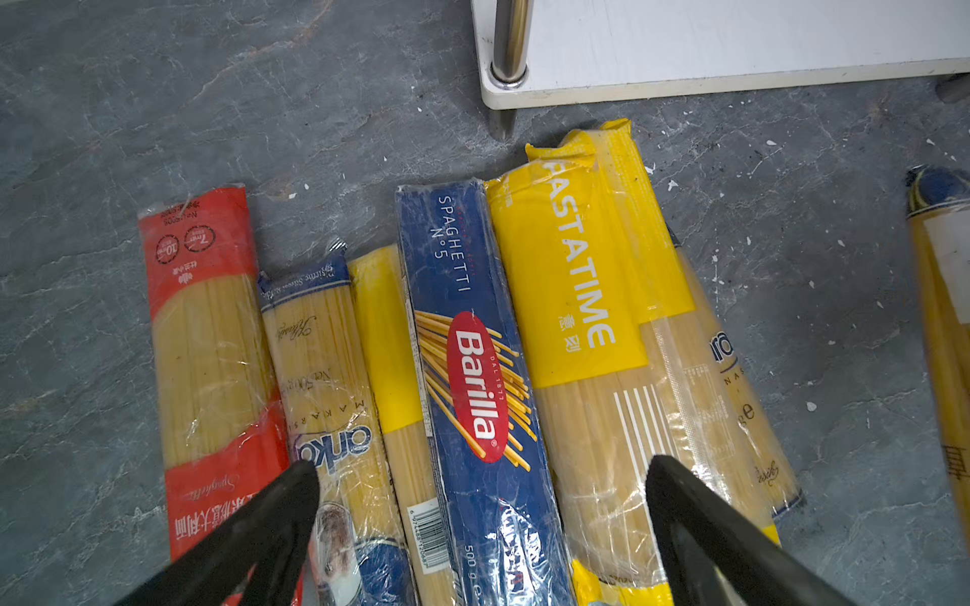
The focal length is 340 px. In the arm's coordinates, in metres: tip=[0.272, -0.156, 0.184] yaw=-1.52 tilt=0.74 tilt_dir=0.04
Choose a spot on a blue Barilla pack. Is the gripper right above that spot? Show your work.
Blue Barilla pack: pixel (478, 388)
Spot straight below the gripper: (479, 436)
Offset right in the picture ≈ -0.002 m
Offset up in the picture ≈ 0.025 m
Picture right, in the arm's axes = (cos(yaw), sin(yaw)) = (cos(-1.52), sin(-1.52)) = (0.051, -0.999)
Picture up, in the arm's axes = (-sin(yaw), cos(yaw)) = (0.999, 0.051)
Move = offset right × picture right + offset up × picture up = -0.002 × (0.051, -0.999) + 0.025 × (0.999, 0.051) = (0.025, 0.003) m
New position = tip + move = (0.272, -0.156) + (0.025, 0.003) = (0.297, -0.153) m
Distance to move = √(0.025² + 0.003²) = 0.025 m
Lined up (within 0.02 m)? 0.025 ≥ 0.02, so no
